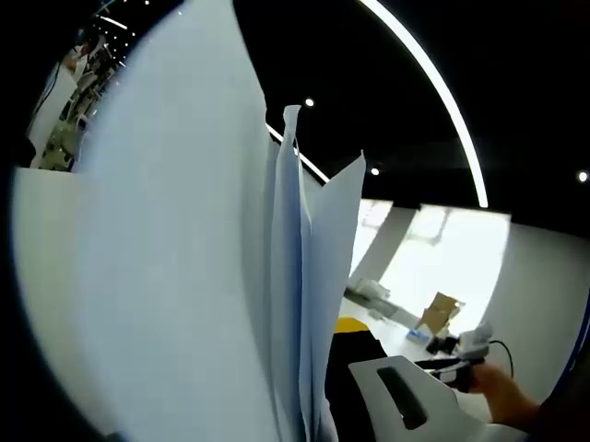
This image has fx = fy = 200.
Input: Hey, which is nearer the camera, the surface at (383, 234) or the surface at (477, 215)? Tell me briefly.
Output: The surface at (477, 215) is the nearer one.
Input: Hey, which is nearer the camera, the surface at (475, 177) or the surface at (395, 165)? Tell me briefly.
Output: The surface at (475, 177) is the nearer one.
Input: Hey, which is nearer the camera, the surface at (369, 298) or the surface at (473, 157)? Tell me briefly.
Output: The surface at (473, 157) is the nearer one.
Input: So how far away from us is the surface at (415, 164) in this picture? Tell me briefly.
Output: The camera is 2.58 m from the surface at (415, 164).
Input: Quick check: how far is the surface at (415, 164) from the surface at (369, 298)? Tell me briefly.
Output: Looks like 2.07 m.
